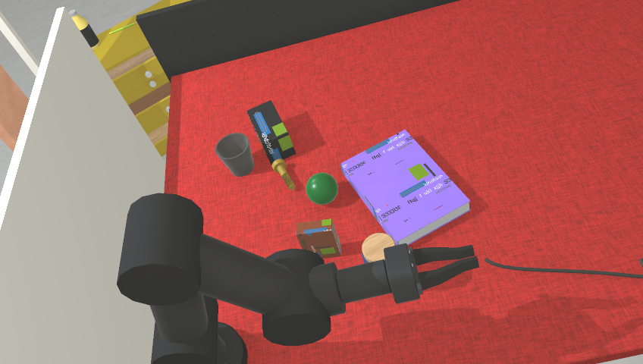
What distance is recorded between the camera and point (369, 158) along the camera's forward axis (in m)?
1.237

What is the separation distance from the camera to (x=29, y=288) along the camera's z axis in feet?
3.416

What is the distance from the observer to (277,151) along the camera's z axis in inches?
51.50

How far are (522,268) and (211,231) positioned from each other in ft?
2.058

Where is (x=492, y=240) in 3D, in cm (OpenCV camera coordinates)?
(31.8, 10.8, 108.8)

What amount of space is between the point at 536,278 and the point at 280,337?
46.6 centimetres

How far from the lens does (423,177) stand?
3.853ft

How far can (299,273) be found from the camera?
866 millimetres

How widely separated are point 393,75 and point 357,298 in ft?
2.374

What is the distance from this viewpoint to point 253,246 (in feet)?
3.931

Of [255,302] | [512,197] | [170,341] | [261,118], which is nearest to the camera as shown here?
[255,302]

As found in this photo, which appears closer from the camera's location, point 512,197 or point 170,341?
point 170,341

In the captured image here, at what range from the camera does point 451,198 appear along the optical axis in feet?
3.702

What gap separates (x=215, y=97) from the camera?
1528 millimetres

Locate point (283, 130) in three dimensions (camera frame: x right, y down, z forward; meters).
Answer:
(-0.083, -0.114, 1.286)

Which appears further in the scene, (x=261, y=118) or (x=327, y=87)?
(x=327, y=87)

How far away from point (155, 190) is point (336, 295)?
3.467 feet

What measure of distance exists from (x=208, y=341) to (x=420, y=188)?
0.503m

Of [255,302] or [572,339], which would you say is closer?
[255,302]

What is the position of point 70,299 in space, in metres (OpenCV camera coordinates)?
(-0.499, 0.235, 1.165)

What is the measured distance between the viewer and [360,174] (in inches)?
47.88

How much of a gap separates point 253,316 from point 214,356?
18.0 centimetres

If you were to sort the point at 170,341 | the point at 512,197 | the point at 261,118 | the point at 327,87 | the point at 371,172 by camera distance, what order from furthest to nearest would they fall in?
1. the point at 327,87
2. the point at 261,118
3. the point at 371,172
4. the point at 512,197
5. the point at 170,341
